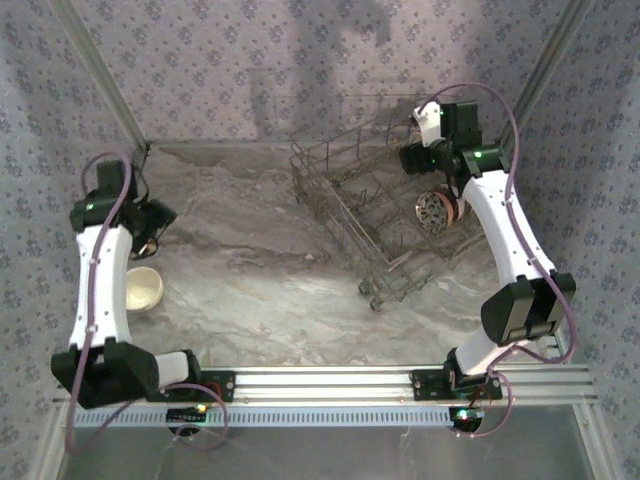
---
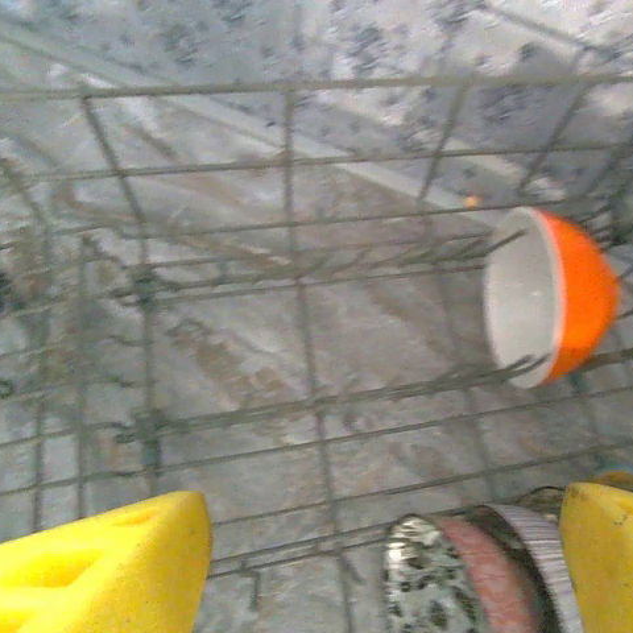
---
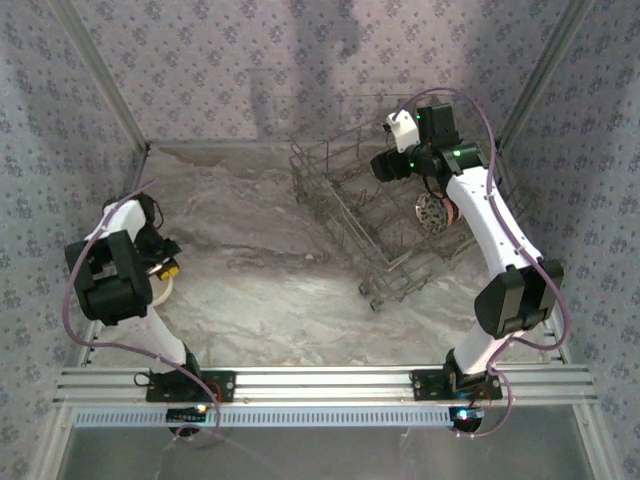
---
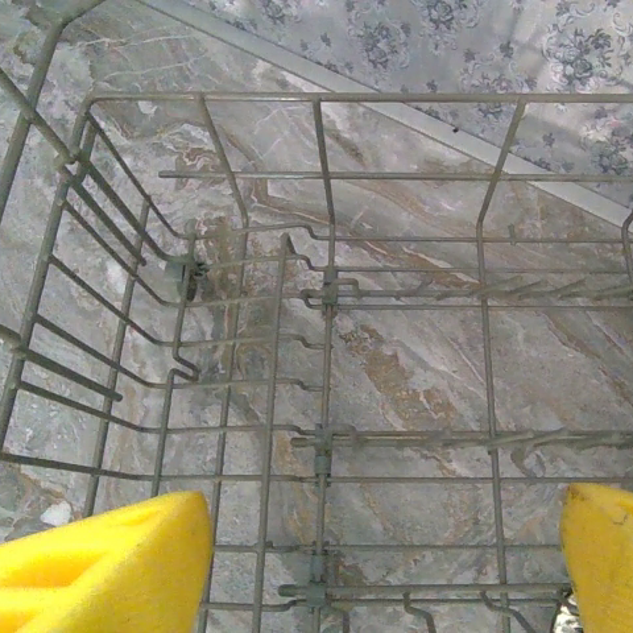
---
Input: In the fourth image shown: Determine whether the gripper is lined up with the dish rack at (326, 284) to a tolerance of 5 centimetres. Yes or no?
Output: no
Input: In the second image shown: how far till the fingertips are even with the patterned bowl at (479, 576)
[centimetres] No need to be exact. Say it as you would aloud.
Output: ten centimetres
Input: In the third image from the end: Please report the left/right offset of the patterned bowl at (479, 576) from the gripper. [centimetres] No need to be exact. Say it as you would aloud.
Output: right by five centimetres
